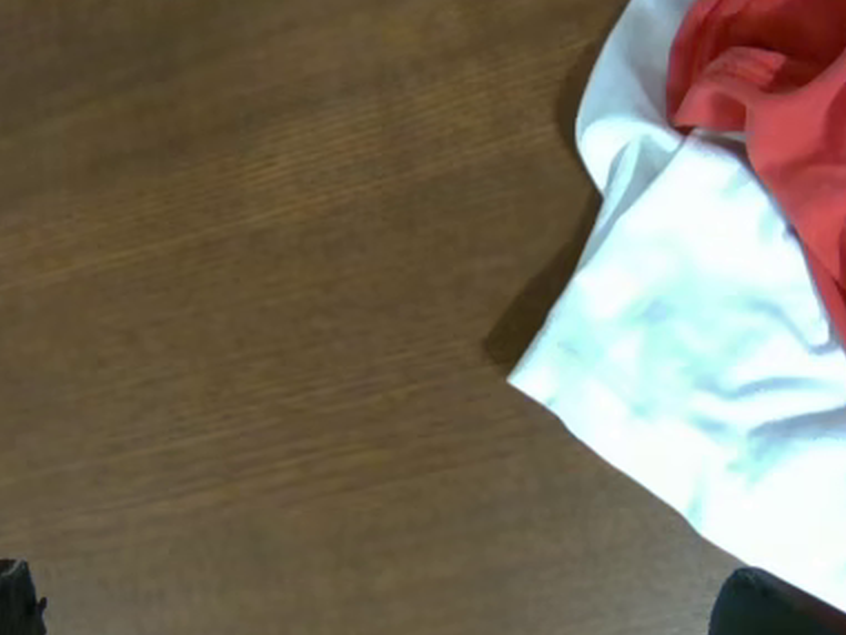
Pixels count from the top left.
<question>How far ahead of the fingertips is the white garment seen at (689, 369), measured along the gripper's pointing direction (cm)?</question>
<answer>The white garment seen at (689, 369): 13.8 cm.</answer>
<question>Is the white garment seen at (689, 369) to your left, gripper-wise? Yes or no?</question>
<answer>no</answer>
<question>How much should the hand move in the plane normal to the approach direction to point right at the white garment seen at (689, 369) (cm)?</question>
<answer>It's 10.1 cm right and 3.6 cm down.</answer>
